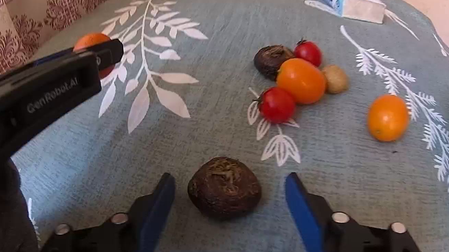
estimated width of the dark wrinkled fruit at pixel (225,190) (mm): 37
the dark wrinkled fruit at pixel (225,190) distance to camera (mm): 109
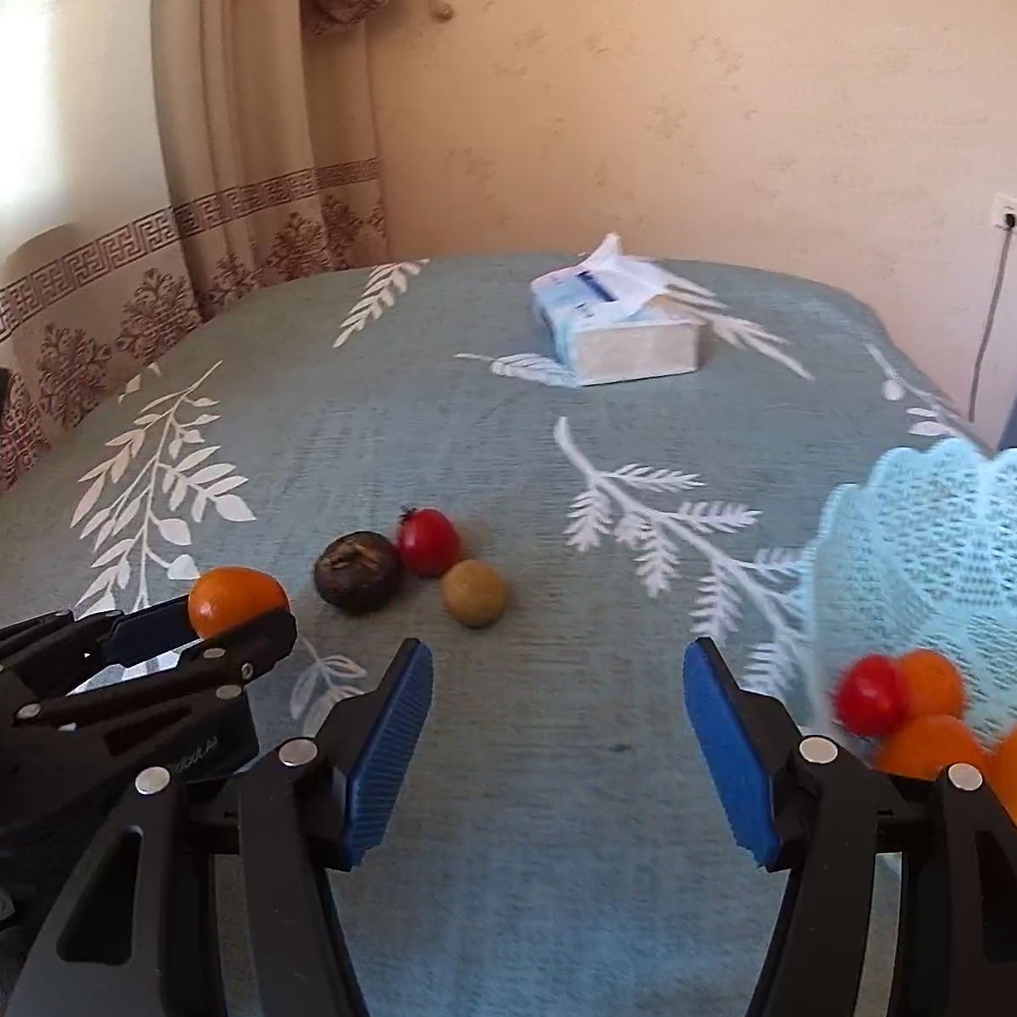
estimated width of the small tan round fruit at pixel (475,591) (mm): 27
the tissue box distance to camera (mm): 333
